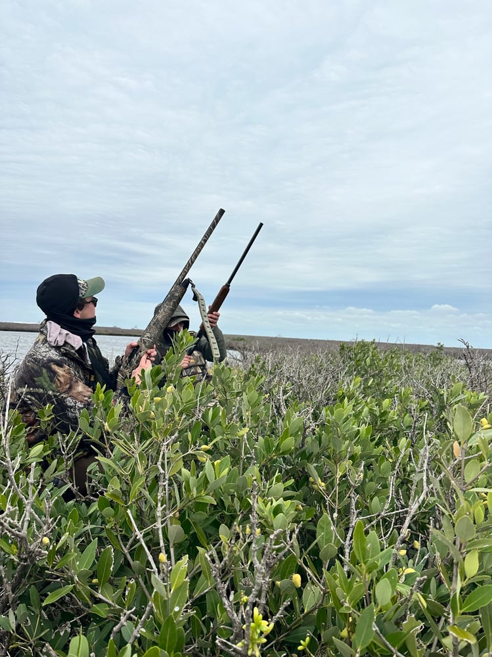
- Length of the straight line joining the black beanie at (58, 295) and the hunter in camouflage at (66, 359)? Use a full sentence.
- The black beanie at (58, 295) and the hunter in camouflage at (66, 359) are 0.29 m apart.
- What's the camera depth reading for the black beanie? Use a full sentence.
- The estimated depth of the black beanie from the camera is 2.72 m.
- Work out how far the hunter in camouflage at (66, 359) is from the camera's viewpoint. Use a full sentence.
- The estimated depth of the hunter in camouflage at (66, 359) from the camera is 2.63 m.
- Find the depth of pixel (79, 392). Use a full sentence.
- Pixel (79, 392) lies at roughly 2.56 m from the camera.
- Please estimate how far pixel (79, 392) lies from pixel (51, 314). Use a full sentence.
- The 3D distance between pixel (79, 392) and pixel (51, 314) comes to 0.39 m.
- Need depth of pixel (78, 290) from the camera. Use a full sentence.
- The scene depth at pixel (78, 290) is 2.76 m.
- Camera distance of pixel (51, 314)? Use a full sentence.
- The depth of pixel (51, 314) is 2.71 m.
